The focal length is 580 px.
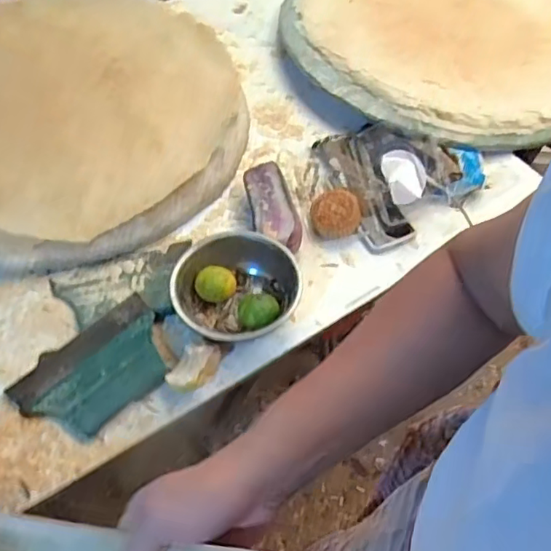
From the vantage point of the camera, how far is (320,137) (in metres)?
0.982

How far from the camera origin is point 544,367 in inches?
9.20

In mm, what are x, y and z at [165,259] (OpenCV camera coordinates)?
(-158, -23, 858)

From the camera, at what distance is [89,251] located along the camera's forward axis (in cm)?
83.4

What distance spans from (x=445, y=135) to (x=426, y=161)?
102 millimetres

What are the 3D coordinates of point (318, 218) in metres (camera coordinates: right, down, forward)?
(0.065, -0.083, 0.854)

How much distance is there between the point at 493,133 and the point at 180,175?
20.52 inches

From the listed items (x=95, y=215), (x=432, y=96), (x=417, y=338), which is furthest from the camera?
(x=432, y=96)

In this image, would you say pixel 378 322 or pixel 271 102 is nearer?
pixel 378 322

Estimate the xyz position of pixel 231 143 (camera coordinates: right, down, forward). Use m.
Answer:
(-0.070, -0.214, 0.951)

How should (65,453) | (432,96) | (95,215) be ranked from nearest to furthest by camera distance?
1. (65,453)
2. (95,215)
3. (432,96)

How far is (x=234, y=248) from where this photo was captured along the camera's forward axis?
805 mm

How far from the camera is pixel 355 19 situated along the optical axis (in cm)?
114.5

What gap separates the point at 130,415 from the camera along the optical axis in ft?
2.345

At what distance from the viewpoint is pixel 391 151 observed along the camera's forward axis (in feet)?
2.870

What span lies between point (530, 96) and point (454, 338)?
0.783 m

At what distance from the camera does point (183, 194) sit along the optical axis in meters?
0.900

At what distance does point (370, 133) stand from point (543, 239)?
0.669 meters

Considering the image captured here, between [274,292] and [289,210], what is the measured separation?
120 mm

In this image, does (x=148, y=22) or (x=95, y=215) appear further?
(x=148, y=22)

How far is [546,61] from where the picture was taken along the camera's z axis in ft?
3.712

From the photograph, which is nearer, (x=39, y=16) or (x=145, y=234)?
(x=145, y=234)

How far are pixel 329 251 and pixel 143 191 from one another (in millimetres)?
289
